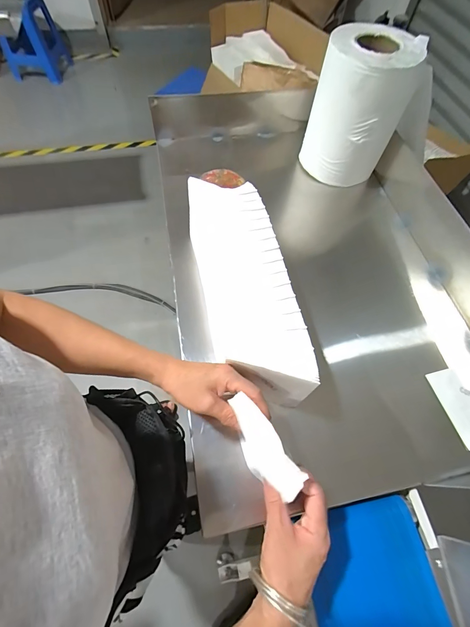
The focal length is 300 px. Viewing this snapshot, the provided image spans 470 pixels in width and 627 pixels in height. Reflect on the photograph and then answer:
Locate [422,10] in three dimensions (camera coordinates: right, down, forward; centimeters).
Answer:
(116.5, -187.7, 185.5)

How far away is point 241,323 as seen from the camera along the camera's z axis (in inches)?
23.63

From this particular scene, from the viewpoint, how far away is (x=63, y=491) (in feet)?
0.635

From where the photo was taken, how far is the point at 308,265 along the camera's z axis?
84.7 cm

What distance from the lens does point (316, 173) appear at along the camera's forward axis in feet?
2.217

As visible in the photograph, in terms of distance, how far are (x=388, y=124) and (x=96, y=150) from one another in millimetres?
2254

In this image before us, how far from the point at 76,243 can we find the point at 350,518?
1.753m

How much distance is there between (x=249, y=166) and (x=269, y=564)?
0.848 meters

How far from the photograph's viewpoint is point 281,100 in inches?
28.35

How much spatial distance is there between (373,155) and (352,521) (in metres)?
0.686

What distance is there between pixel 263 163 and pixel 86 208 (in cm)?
131.6

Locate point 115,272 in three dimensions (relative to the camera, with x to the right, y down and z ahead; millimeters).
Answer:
(-637, -221, 1595)

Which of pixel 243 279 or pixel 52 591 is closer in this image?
pixel 52 591

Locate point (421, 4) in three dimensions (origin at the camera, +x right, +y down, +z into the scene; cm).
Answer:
(113.9, -188.9, 182.7)

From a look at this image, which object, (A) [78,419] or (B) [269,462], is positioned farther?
(B) [269,462]

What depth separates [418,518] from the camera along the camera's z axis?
40.5cm

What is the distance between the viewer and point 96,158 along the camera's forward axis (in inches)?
85.42

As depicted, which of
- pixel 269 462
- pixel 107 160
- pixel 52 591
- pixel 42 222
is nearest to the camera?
pixel 52 591

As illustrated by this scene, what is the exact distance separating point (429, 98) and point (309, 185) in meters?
0.259

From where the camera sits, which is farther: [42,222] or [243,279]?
[42,222]

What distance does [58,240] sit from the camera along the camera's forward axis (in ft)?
5.298

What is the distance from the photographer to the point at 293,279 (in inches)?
34.08

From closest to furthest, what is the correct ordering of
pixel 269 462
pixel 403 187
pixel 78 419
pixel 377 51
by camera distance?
pixel 78 419 < pixel 269 462 < pixel 377 51 < pixel 403 187
